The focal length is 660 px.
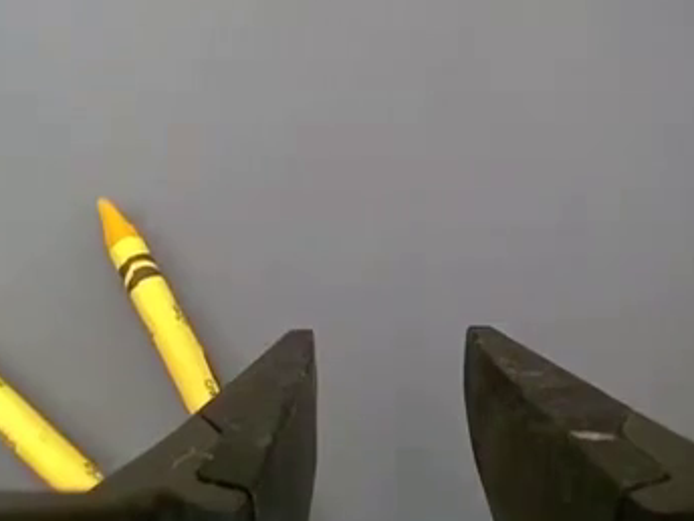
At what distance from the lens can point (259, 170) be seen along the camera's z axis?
0.160 metres

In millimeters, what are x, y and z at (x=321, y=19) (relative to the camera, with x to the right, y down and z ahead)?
(-7, -65, 177)

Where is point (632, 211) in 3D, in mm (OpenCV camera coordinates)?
(66, -11, 155)

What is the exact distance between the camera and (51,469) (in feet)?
0.429

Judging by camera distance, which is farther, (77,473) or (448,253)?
(448,253)

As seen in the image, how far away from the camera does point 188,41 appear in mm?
175

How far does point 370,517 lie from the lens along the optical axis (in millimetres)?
132

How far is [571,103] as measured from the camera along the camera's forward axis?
166mm

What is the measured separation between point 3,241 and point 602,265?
0.460 feet

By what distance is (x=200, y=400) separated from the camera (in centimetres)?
13.6

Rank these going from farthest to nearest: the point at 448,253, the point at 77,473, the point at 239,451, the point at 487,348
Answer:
the point at 448,253, the point at 77,473, the point at 487,348, the point at 239,451

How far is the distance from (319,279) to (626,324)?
68 mm

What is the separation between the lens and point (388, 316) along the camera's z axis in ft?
0.483

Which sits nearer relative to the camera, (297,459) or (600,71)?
(297,459)

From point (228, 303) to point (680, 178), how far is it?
0.110 meters

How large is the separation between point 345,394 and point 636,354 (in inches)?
2.49

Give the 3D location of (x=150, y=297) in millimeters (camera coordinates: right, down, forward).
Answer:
(-43, 8, 143)

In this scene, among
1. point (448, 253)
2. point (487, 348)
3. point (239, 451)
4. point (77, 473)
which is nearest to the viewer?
point (239, 451)

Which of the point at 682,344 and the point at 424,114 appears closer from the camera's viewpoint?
the point at 682,344

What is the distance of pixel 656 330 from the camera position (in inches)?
5.72

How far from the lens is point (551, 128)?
163mm

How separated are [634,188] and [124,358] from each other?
4.88 inches

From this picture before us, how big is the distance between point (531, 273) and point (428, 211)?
1.08 inches
